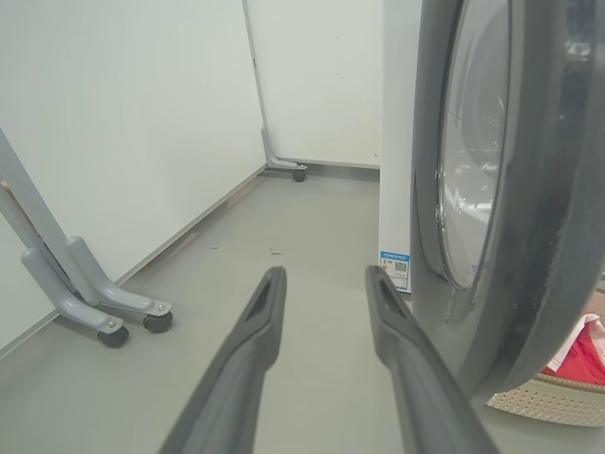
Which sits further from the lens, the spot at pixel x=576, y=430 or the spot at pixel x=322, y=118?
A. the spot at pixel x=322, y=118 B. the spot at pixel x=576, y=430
A

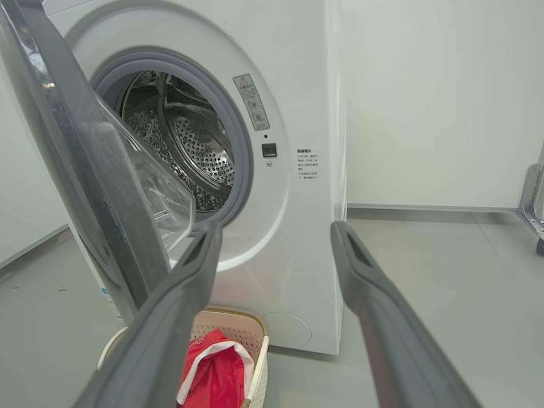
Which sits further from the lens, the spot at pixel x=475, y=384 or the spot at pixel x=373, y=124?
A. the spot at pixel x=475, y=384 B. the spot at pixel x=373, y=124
B

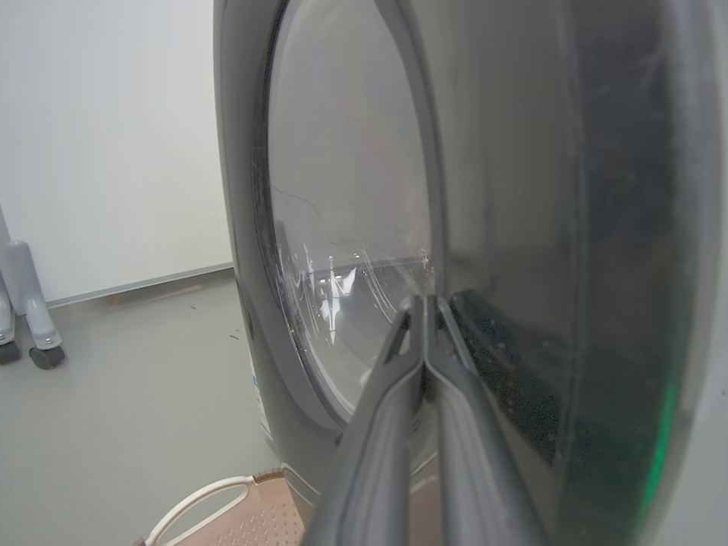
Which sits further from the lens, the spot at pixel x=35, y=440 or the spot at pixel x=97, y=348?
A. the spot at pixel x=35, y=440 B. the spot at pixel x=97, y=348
B

